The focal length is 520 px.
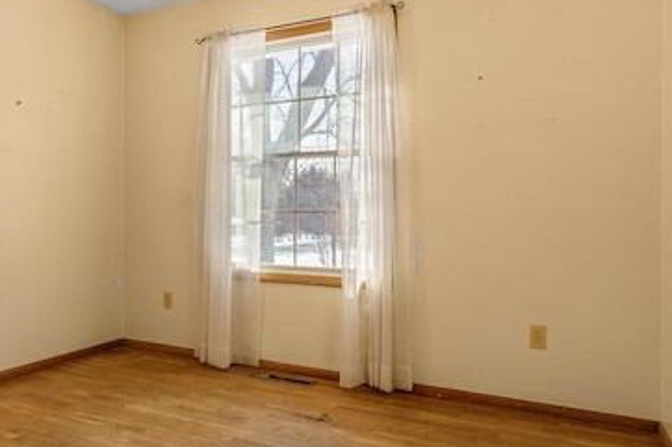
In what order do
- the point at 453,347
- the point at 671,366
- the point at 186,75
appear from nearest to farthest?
the point at 671,366 → the point at 453,347 → the point at 186,75

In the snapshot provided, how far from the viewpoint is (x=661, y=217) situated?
9.17 ft

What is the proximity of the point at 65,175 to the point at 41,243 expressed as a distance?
1.70 ft

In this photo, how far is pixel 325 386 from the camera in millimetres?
3204

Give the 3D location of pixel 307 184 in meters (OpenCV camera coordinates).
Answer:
(-0.21, -0.25, 3.45)

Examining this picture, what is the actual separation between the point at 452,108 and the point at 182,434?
2.24 metres

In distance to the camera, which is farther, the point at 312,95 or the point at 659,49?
the point at 312,95

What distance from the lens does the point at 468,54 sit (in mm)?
3081

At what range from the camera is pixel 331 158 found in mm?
3396

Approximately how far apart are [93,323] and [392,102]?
2.60 metres

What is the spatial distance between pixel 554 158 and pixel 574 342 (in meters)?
0.93

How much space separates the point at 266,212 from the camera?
11.5 ft

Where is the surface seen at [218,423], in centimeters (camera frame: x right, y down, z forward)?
(-59, 99, 251)

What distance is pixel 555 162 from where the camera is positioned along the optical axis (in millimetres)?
2947

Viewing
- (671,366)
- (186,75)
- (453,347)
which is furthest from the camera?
(186,75)

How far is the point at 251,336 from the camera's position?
348cm

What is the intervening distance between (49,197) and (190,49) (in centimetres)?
147

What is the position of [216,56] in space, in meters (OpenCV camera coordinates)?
(-0.84, -1.15, 3.52)

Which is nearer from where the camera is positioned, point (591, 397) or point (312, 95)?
point (591, 397)

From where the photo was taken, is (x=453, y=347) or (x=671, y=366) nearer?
(x=671, y=366)

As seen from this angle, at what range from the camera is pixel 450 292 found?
310 cm

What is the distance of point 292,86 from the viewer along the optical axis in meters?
3.49

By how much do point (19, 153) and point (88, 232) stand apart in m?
0.78
